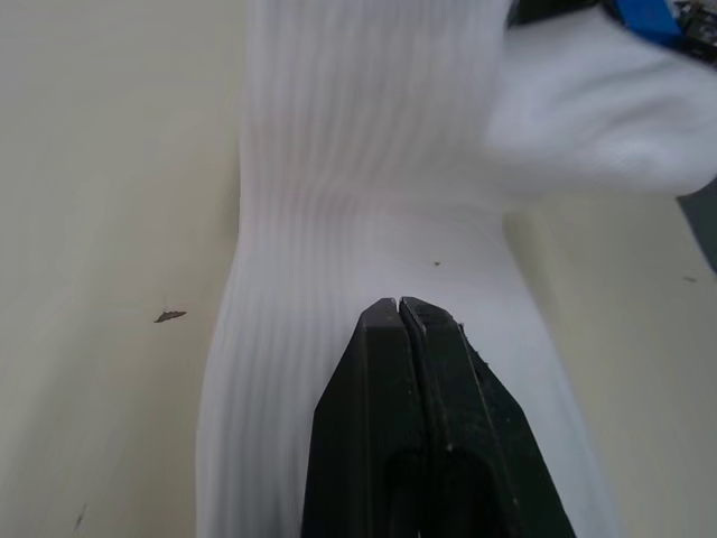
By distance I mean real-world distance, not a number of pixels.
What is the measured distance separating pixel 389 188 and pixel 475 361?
5.4cm

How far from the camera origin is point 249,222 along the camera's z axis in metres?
0.104

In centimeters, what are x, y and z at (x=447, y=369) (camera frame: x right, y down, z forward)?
(1.3, 1.5, 6.4)

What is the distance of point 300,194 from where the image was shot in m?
0.104

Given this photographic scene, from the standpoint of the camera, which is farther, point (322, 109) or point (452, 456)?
point (322, 109)

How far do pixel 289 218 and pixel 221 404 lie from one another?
0.045 m

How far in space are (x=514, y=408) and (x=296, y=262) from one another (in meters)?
0.058

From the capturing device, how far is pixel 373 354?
0.220ft

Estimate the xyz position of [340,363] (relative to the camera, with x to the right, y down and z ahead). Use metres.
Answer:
(-0.003, 0.016, 0.072)

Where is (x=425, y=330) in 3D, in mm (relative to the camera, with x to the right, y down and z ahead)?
(10, 10, 71)

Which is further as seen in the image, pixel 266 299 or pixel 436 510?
pixel 266 299

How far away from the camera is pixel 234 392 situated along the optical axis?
83 mm

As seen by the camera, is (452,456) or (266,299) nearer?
(452,456)

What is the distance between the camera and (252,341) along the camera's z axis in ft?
0.294

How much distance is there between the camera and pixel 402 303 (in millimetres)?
80

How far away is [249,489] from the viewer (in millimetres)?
72

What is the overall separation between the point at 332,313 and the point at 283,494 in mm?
36

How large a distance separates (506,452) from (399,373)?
0.018m

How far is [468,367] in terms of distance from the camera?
0.065 m

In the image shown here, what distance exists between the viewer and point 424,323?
0.073 metres
